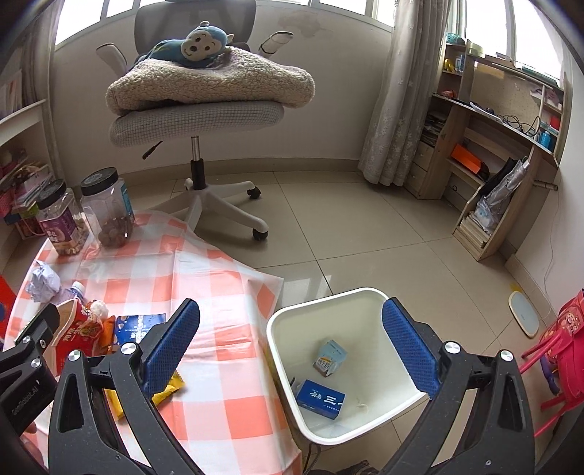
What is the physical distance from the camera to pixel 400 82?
0.855 meters

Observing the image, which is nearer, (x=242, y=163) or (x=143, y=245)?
(x=143, y=245)

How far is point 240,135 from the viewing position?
1.150 m

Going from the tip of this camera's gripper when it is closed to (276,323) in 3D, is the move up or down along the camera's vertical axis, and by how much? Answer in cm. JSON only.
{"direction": "down", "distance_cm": 9.2}

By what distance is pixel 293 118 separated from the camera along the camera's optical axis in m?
1.163

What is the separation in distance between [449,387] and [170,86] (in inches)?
22.90

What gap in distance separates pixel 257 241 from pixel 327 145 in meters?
0.845

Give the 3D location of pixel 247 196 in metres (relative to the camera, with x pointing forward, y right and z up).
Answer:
(1.082, -0.219, 0.209)

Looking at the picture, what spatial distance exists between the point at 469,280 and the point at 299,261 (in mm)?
796

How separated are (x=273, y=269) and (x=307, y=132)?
0.896 m

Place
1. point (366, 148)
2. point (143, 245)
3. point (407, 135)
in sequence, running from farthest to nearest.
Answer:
point (366, 148)
point (407, 135)
point (143, 245)

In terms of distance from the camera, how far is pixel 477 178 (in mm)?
968

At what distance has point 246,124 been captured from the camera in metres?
0.484

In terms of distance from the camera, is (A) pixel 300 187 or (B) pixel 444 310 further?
(A) pixel 300 187

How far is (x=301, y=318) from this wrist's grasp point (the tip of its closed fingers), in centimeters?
24.5

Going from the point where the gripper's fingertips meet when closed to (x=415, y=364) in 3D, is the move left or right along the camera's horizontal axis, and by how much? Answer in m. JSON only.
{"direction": "right", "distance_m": 0.048}

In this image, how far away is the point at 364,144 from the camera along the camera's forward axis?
126.5cm

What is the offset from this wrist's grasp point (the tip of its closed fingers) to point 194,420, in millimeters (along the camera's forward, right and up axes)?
(60, -121, -187)

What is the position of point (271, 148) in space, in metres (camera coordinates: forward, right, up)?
(1.252, -0.120, 0.530)

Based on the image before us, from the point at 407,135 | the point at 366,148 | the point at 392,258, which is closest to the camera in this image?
the point at 392,258

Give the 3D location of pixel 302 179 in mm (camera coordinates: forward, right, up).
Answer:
(1287, 62, 346)

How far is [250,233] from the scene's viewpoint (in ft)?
2.850

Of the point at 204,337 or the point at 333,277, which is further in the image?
the point at 333,277

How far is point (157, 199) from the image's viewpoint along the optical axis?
100.4 cm

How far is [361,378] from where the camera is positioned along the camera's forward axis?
0.438 metres

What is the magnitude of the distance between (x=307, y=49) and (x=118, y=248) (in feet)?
4.102

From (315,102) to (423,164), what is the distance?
2.507ft
